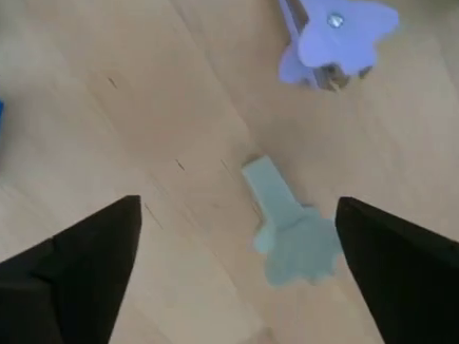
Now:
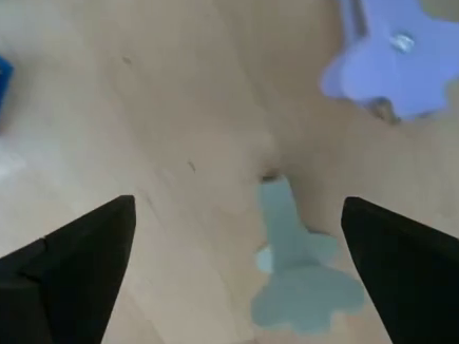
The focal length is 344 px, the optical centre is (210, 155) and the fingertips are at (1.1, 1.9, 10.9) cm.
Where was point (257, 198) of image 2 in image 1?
[244, 182]
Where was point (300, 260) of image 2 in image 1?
[297, 219]
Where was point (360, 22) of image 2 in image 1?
[300, 15]
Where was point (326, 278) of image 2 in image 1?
[320, 228]
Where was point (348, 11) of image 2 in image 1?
[288, 10]
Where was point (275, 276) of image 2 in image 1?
[279, 241]
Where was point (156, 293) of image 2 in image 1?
[163, 301]
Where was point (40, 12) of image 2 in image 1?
[27, 49]
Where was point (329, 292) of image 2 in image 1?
[325, 240]
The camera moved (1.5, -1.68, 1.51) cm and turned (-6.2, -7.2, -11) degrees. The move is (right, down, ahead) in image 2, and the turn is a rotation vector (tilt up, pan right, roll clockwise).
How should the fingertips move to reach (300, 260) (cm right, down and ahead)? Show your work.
In image 1: (297, 219)
Lens distortion: small
Corrected for the turn = (297, 219) rotated by (6.2, 7.2, 11) degrees = (332, 203)
Disparity in y = 203 − 260 = -57 px
Pixels from centre = 203 − 155 = 48 px
Depth = (focal length × move down − pixels from centre × move ahead) ÷ disparity = (344 × (-1.68) − 48 × 1.51) ÷ (-57) = (-577.92 − 72.48) ÷ (-57) = -650.4 ÷ (-57) = 11.4 cm
Right of the camera = (x − centre x) × depth ÷ focal length = (300 − 210) × 11.4 ÷ 344 = 3.0 cm
Down from the camera = (y − centre y) × depth ÷ focal length = (260 − 155) × 11.4 ÷ 344 = 3.5 cm
From the fingertips = (right, down, depth) − fingertips = (3.0, 3.5, 11.4) − (1.1, 1.9, 10.9) = (1.9, 1.6, 0.5) cm
Would the fingertips close on that exact spot? maybe
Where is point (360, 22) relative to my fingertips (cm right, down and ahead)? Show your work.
In image 1: (300, 15)
Lens distortion: small
Corrected for the turn = (300, 15) rotated by (6.2, 7.2, 11) degrees = (386, -12)
Disparity in y = -12 − 22 = -34 px
Pixels from centre = -12 − 155 = -167 px
Depth = (focal length × move down − pixels from centre × move ahead) ÷ disparity = (344 × (-1.68) − (-167) × 1.51) ÷ (-34) = (-577.92 − (-252.17)) ÷ (-34) = -325.75 ÷ (-34) = 9.6 cm
Right of the camera = (x − centre x) × depth ÷ focal length = (360 − 210) × 9.6 ÷ 344 = 4.2 cm
Down from the camera = (y − centre y) × depth ÷ focal length = (22 − 155) × 9.6 ÷ 344 = -3.7 cm
From the fingertips = (right, down, depth) − fingertips = (4.2, -3.7, 9.6) − (1.1, 1.9, 10.9) = (3.1, -5.6, -1.3) cm
Would the fingertips close on that exact spot? no
